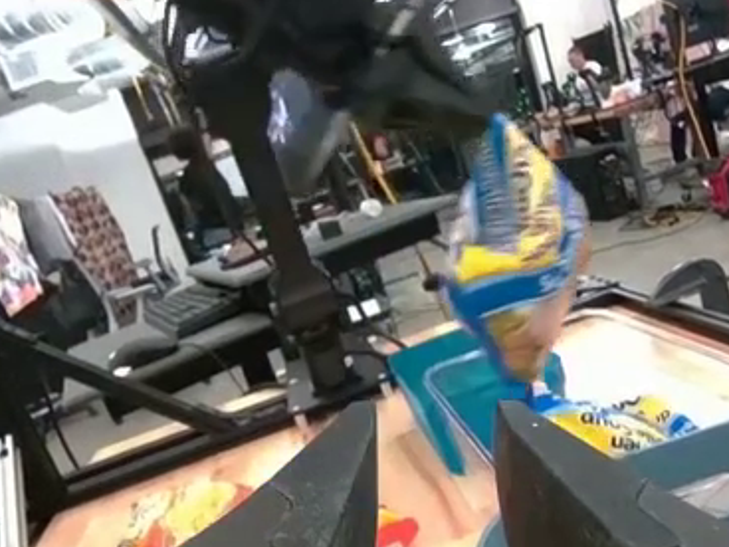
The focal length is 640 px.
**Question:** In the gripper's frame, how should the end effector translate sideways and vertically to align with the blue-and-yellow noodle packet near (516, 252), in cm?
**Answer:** 6.2 cm to the right, 3.4 cm down

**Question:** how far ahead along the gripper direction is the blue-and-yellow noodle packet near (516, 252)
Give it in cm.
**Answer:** About 24.2 cm

